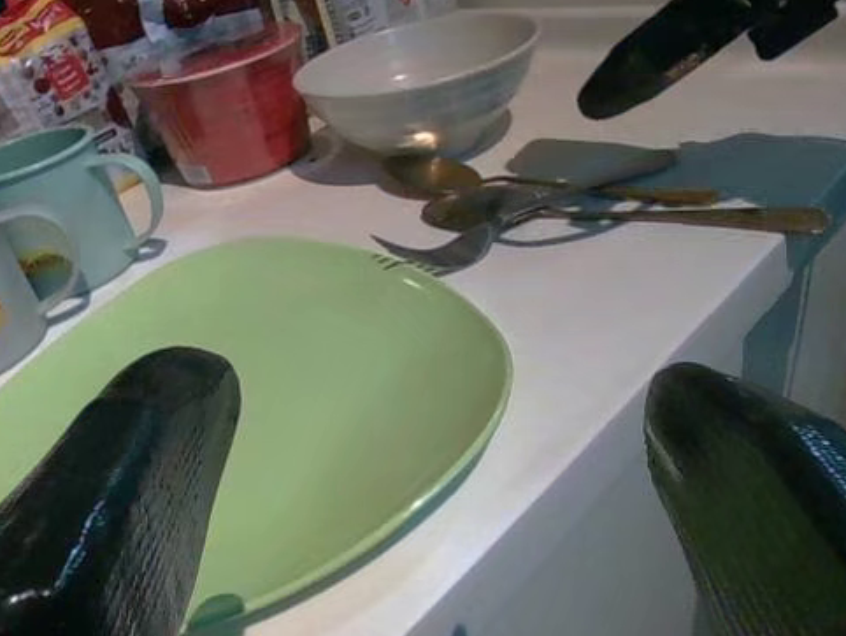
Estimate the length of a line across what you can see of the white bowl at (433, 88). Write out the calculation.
Actual size ≈ 12.4 cm
Edges: (320, 117), (526, 65)
Size in pixels = sqrt((526 - 320)^2 + (117 - 65)^2) = 212 px
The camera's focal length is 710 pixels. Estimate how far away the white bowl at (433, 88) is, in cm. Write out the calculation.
Distance = focal length * actual size / size in pixels = 710 * 12.4 / 212 = 41.5 cm
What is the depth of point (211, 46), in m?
0.516
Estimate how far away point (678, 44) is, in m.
0.284
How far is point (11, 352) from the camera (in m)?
0.352
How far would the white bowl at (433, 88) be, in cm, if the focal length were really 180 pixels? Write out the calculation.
Distance = focal length * actual size / size in pixels = 180 * 12.4 / 212 = 10.5 cm
